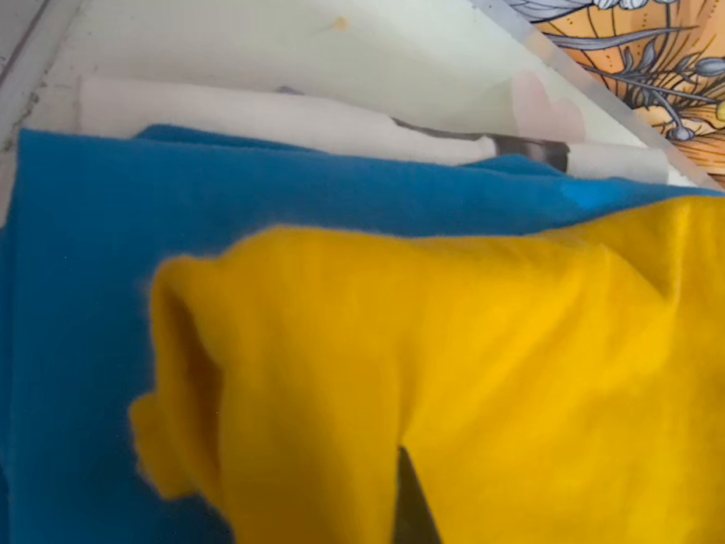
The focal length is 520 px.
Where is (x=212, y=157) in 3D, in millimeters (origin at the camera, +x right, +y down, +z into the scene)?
(-34, -24, 116)

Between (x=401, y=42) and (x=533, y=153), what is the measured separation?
2.59 inches

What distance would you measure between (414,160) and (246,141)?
2.07 inches

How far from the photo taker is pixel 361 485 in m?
0.08

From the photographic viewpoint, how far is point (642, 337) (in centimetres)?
15.3

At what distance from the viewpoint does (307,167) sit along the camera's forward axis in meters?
0.13

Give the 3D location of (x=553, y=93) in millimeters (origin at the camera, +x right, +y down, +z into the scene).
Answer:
(93, -82, 246)

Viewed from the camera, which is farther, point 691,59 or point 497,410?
point 691,59

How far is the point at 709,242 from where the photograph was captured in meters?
0.18

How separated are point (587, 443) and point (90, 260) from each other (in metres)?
0.12

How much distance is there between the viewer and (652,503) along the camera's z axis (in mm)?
154

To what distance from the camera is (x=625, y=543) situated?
147 millimetres

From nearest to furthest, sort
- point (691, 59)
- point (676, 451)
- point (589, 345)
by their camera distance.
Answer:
point (589, 345), point (676, 451), point (691, 59)

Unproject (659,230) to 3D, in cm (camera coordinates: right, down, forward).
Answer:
(9.5, -1.3, 16.8)

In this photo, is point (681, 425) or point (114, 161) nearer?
point (114, 161)

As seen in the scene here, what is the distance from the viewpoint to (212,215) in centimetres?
11.4

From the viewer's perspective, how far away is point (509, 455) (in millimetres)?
125

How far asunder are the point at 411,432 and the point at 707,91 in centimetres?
28.8

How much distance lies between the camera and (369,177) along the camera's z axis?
0.444 ft

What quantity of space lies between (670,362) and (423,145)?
0.311 ft

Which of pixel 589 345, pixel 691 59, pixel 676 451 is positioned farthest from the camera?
pixel 691 59

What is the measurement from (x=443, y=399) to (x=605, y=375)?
6.1cm

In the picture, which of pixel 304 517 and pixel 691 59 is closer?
pixel 304 517
